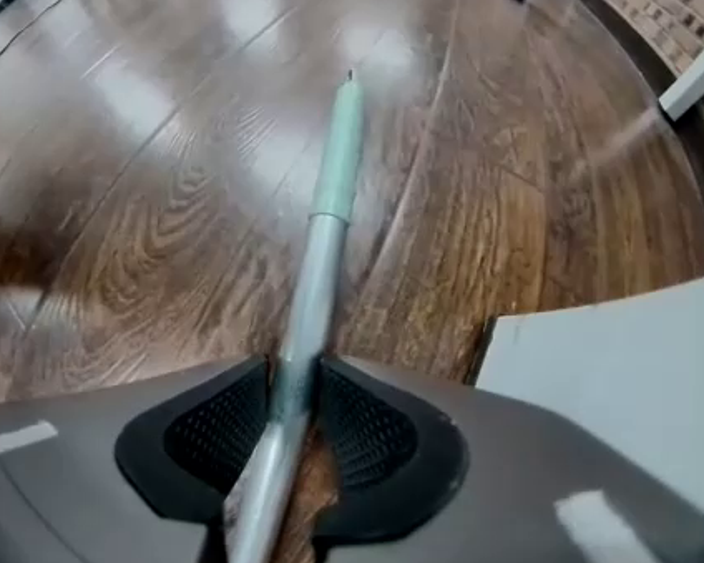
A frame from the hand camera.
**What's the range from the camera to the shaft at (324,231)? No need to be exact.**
It's about 12 centimetres away.

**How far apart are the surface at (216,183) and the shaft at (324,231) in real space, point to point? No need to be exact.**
About 7 centimetres apart.

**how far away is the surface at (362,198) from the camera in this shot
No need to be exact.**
It's 13 centimetres away.

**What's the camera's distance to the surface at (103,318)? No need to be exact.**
That's 9 centimetres.

